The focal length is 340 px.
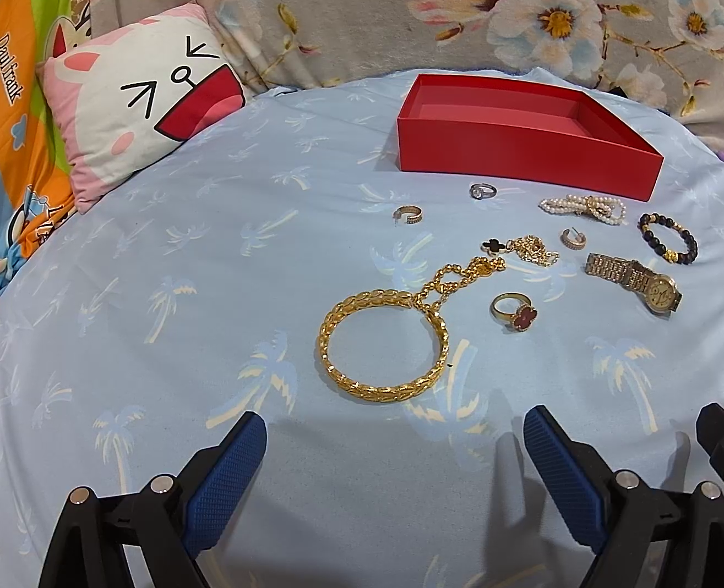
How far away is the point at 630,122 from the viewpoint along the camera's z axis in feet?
1.149

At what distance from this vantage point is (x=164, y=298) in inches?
7.81

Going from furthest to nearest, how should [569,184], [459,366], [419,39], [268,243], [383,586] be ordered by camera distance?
[419,39]
[569,184]
[268,243]
[459,366]
[383,586]

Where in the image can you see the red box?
[524,164]

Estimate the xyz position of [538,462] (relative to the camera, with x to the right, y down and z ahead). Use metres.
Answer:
(0.058, 0.056, 0.092)

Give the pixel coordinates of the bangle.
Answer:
(384, 342)

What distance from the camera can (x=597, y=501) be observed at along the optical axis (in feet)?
0.177

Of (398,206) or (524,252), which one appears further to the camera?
(398,206)

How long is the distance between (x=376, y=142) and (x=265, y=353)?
0.880 feet

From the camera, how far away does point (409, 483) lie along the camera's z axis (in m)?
0.108

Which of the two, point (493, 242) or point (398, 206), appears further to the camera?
point (398, 206)

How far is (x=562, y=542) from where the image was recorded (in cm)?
7.9

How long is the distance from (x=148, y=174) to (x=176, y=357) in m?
0.397

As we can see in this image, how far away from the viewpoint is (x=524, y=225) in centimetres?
20.8

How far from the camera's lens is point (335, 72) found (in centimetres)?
55.5

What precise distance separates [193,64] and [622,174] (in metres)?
0.623

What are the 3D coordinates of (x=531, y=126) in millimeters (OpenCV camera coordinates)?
(209, -219, 356)

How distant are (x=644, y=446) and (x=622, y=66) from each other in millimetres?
693

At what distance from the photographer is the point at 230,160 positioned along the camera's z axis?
1.190 feet
